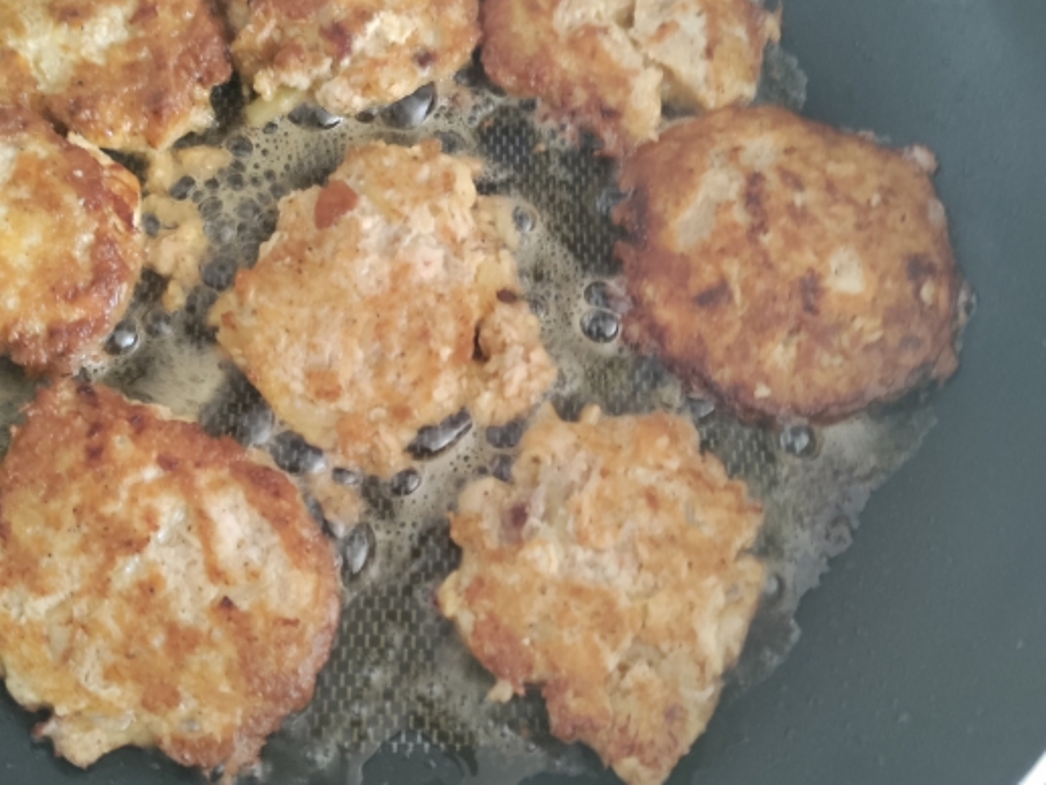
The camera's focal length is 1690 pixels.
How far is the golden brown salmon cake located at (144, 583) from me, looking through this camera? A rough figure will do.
13 in

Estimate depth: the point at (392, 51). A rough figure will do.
15 in

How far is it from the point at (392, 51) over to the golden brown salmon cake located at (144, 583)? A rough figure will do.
5 in

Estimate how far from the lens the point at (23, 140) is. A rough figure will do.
14 in

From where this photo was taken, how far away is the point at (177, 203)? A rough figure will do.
15 in

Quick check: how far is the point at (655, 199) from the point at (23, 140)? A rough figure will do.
5 in

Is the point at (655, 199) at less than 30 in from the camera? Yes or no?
yes

